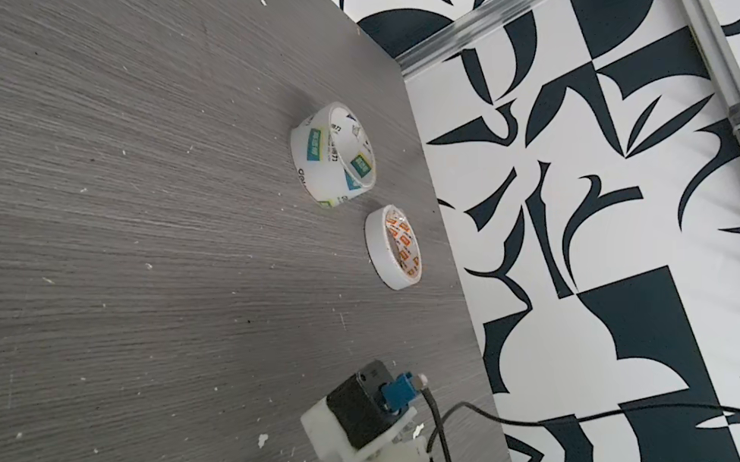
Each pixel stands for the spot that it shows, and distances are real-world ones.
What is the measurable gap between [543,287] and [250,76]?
0.56 meters

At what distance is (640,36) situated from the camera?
794 mm

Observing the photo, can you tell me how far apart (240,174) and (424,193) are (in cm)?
43.0

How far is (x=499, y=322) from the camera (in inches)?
33.20

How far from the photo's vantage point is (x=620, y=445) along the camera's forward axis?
737 mm

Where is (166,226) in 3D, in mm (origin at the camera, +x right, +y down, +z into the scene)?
(-133, -2, 336)

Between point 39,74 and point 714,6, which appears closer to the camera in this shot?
point 39,74

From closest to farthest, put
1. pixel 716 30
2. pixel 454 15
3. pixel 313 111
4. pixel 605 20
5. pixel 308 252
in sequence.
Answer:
pixel 308 252
pixel 313 111
pixel 716 30
pixel 605 20
pixel 454 15

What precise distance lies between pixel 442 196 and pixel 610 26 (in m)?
0.36

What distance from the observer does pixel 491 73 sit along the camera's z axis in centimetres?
90.6

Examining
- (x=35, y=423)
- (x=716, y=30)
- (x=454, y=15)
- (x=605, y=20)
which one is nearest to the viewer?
(x=35, y=423)

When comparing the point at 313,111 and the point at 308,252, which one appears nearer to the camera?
the point at 308,252

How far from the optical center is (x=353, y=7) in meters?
0.82

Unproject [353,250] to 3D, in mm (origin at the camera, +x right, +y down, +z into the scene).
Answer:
(-17, 21, 547)

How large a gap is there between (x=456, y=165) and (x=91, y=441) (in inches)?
29.73

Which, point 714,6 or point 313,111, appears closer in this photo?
point 313,111

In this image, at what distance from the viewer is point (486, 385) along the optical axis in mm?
760

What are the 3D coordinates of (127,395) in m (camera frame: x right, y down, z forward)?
(-0.130, 0.083, 0.272)

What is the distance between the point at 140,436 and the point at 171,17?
30.1cm

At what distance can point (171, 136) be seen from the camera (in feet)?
1.21

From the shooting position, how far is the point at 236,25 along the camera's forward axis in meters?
0.49

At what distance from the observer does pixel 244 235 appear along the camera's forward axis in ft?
1.31

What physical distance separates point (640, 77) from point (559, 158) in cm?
15.7
